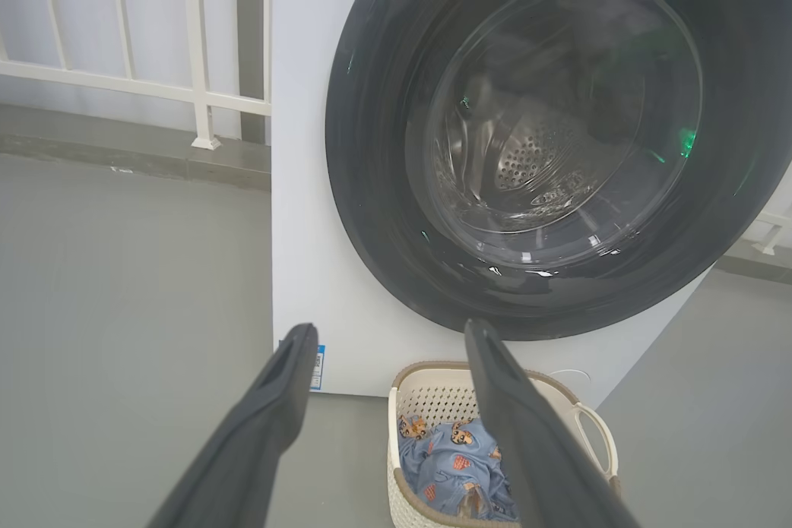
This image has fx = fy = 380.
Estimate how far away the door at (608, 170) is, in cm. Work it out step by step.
True size ≈ 46.4 cm
Edge pixels: (328, 170), (785, 170)
Apparent size = 785 - 328 = 457 px
Depth = focal length × true size / apparent size = 380 × 46.4 / 457 = 38.6 cm
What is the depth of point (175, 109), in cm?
115.2
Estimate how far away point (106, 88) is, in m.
1.03
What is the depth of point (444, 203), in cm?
44.5
